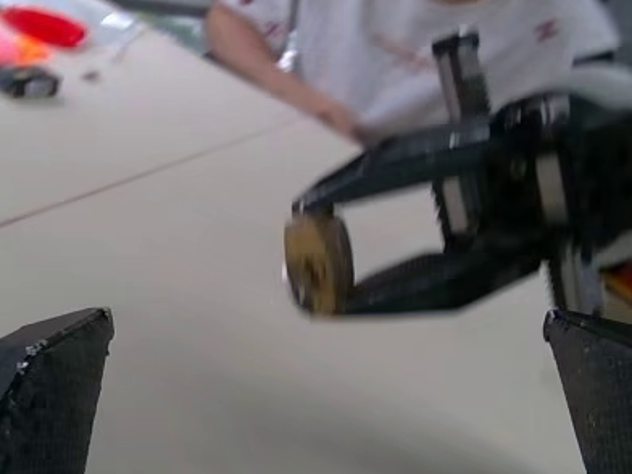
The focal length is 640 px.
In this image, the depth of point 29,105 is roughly 19.0 in.
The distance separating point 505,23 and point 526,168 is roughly 29.4 in.
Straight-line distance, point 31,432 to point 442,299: 4.9 in.
